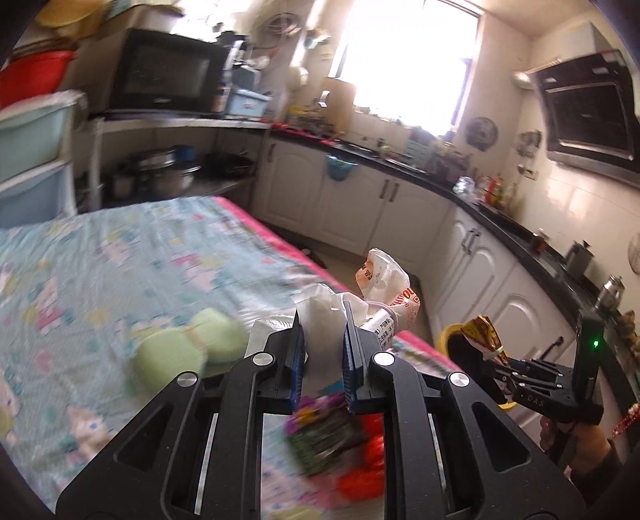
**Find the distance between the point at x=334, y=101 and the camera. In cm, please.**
About 170.8cm from the camera.

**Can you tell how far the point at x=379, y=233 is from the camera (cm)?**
160.1cm.

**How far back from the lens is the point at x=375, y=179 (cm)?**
Looks like 145.0cm.

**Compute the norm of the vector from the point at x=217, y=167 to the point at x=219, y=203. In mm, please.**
I get 828mm.

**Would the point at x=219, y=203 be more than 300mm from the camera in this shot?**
Yes

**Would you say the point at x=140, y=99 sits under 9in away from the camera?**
No

